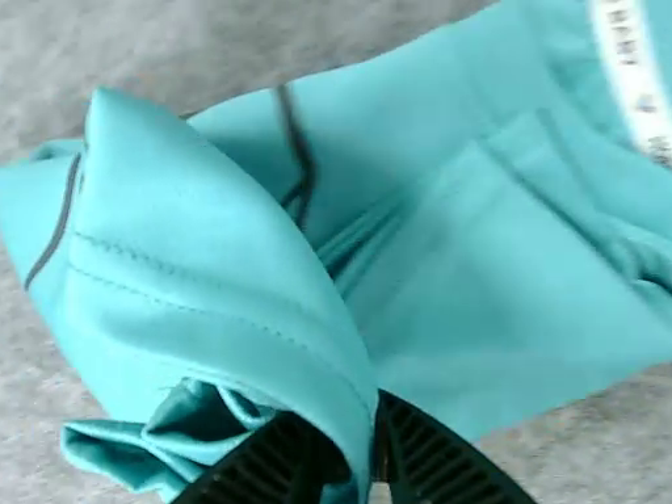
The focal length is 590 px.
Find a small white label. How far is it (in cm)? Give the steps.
Position in the image: (654, 141)
Edges: (615, 98), (663, 83)
Apparent span = sqrt((663 - 615)**2 + (98 - 83)**2) = 50 px
Physical span ~ 1.5 cm
Depth = focal length * physical span / apparent span = 590 * 1.5 / 50 = 17.7 cm
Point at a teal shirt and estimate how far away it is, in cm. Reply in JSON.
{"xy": [439, 222], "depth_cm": 17.8}
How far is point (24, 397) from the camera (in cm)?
21.2
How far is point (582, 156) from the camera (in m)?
0.172
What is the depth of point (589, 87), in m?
0.170
